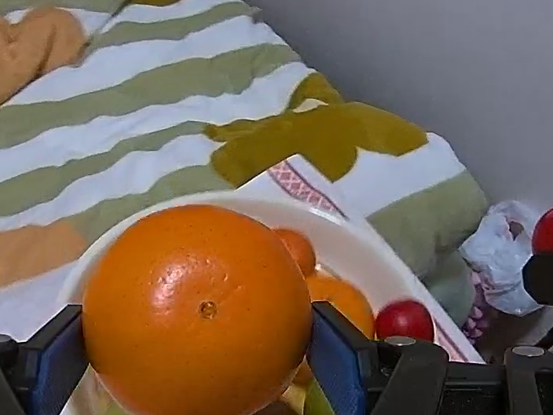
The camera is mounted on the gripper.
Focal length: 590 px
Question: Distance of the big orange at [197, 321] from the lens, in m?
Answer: about 0.122 meters

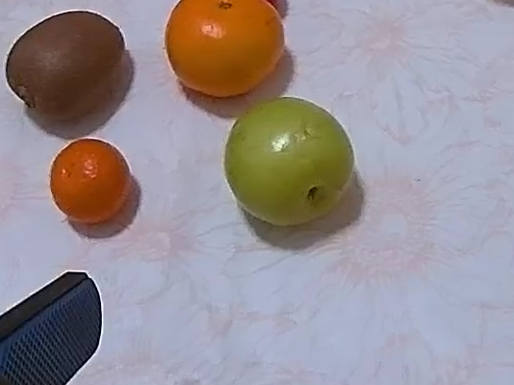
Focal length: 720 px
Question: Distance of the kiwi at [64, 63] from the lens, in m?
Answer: about 0.328 meters

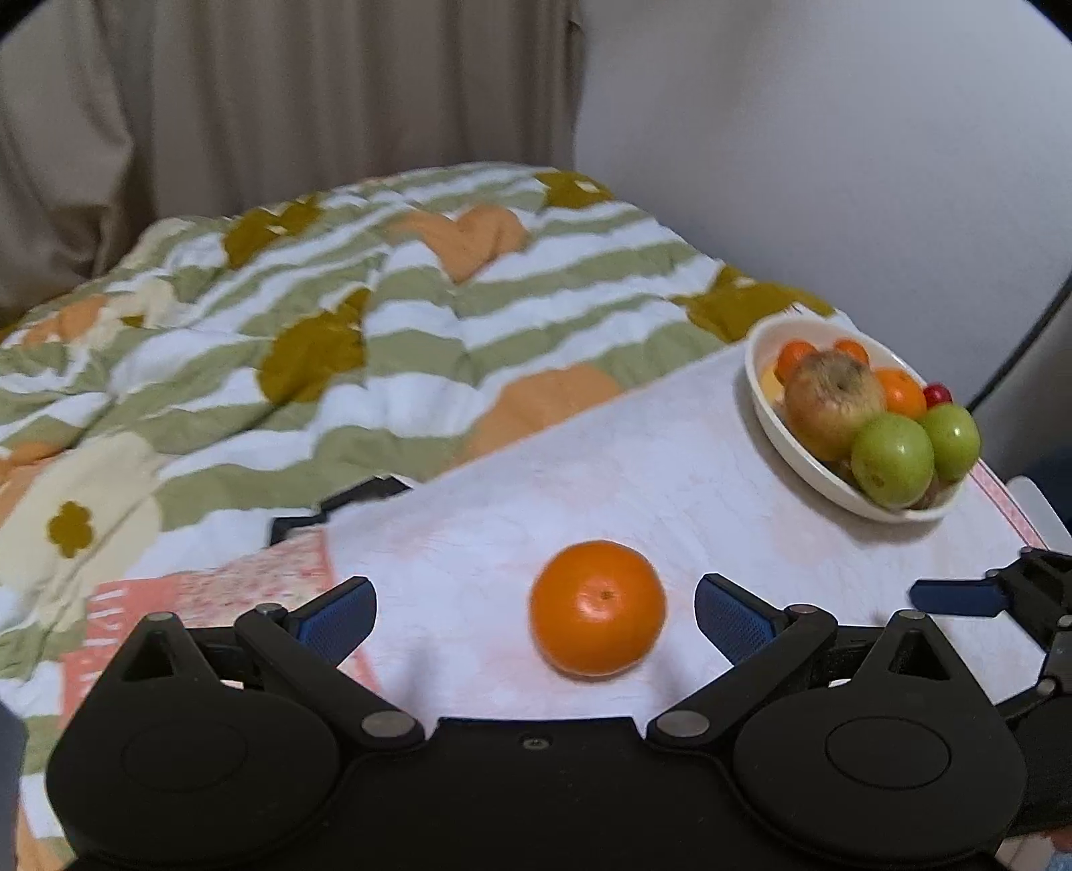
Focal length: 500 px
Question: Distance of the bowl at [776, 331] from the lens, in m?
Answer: about 0.345 meters

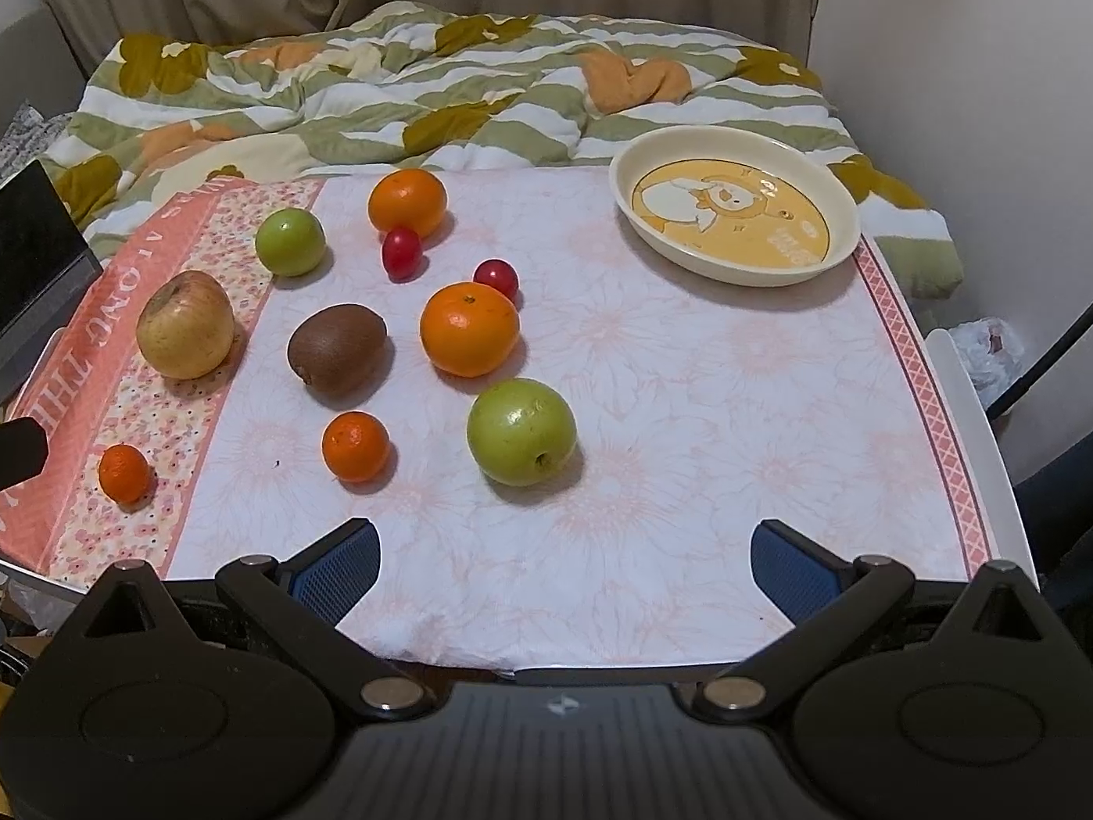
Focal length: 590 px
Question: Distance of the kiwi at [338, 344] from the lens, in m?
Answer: about 0.317 meters

